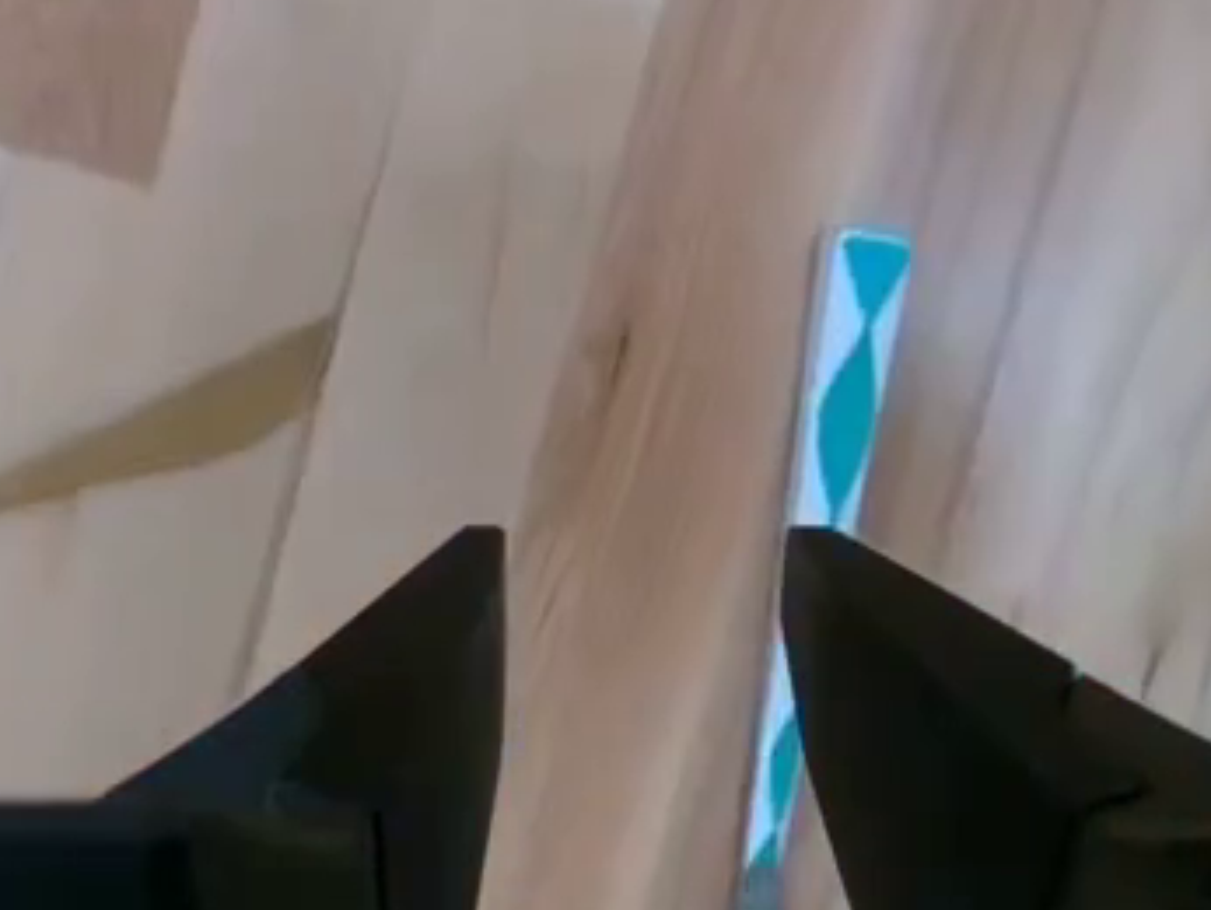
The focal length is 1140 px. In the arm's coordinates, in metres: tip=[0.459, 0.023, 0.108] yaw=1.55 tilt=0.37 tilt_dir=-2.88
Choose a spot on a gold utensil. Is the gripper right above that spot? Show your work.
Gold utensil: at (176, 425)
Where the gripper would land: (662, 477)
Gap right in the image ~ -0.100 m
Gap up in the image ~ 0.010 m
Image right, in the arm's axes = (cos(yaw), sin(yaw)) = (cos(1.55), sin(1.55)) = (0.021, 1.000)
Image up, in the arm's axes = (-sin(yaw), cos(yaw)) = (-1.000, 0.021)
Move = gap right * image right + gap up * image up = -0.100 * (0.021, 1.000) + 0.010 * (-1.000, 0.021) = (-0.012, -0.100) m
New position = tip + move = (0.459, 0.023) + (-0.012, -0.100) = (0.447, -0.077) m
Distance to move = sqrt((-0.012)**2 + (-0.100)**2) = 0.101 m
Lined up (within 0.02 m)? 0.101 >= 0.02, so no
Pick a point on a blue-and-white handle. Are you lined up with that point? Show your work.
Blue-and-white handle: at (845, 397)
Where the gripper would land: (662, 477)
Gap right in the image ~ 0.035 m
Gap up in the image ~ 0.016 m
Image right, in the arm's axes = (cos(yaw), sin(yaw)) = (cos(1.55), sin(1.55)) = (0.021, 1.000)
Image up, in the arm's axes = (-sin(yaw), cos(yaw)) = (-1.000, 0.021)
Move = gap right * image right + gap up * image up = 0.035 * (0.021, 1.000) + 0.016 * (-1.000, 0.021) = (-0.015, 0.035) m
New position = tip + move = (0.459, 0.023) + (-0.015, 0.035) = (0.444, 0.058) m
Distance to move = sqrt((-0.015)**2 + 0.035**2) = 0.038 m
Lined up (within 0.02 m)? 0.038 >= 0.02, so no
